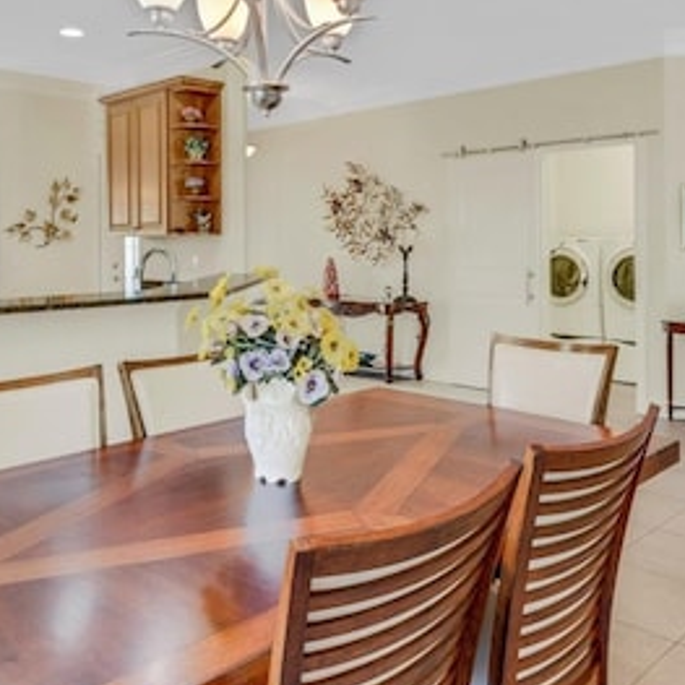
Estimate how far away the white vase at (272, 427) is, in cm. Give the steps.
Endpoints: (276, 380), (282, 486)
Real span ≈ 23.4 cm
Span in the image = √((282 − 276)² + (486 − 380)²) = 106 px
Focal length ≈ 780 px
Depth = focal length × real span ÷ span in the image = 780 × 23.4 ÷ 106 = 172.2 cm
